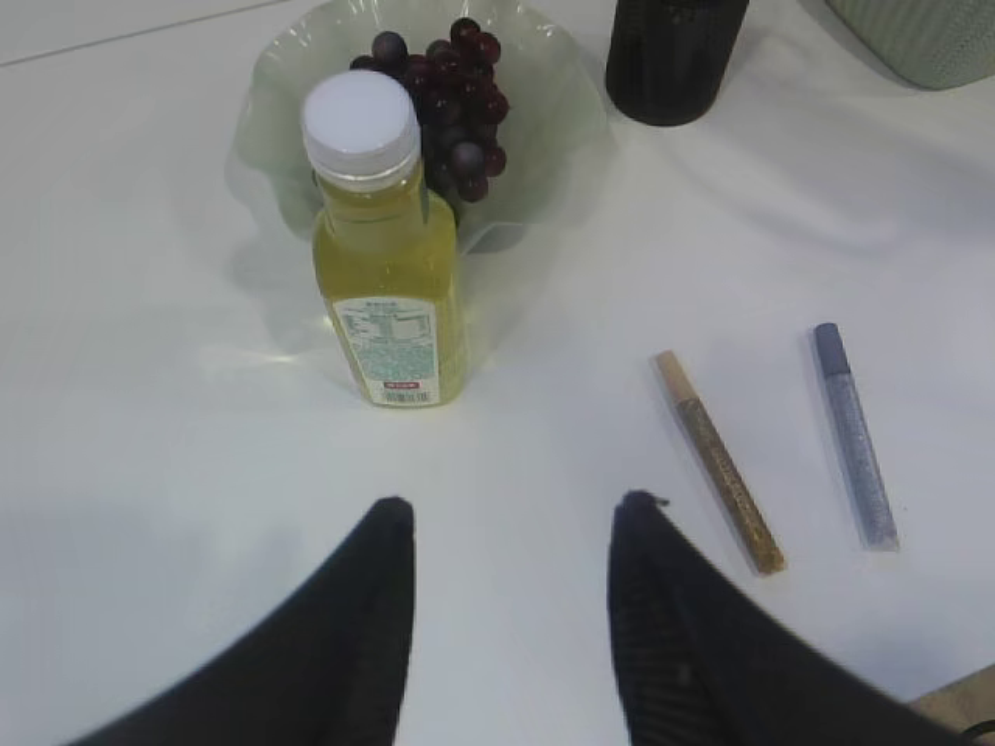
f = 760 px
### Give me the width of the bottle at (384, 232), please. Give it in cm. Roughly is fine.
6

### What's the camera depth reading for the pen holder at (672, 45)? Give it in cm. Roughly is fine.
47

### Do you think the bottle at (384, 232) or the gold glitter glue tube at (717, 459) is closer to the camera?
bottle

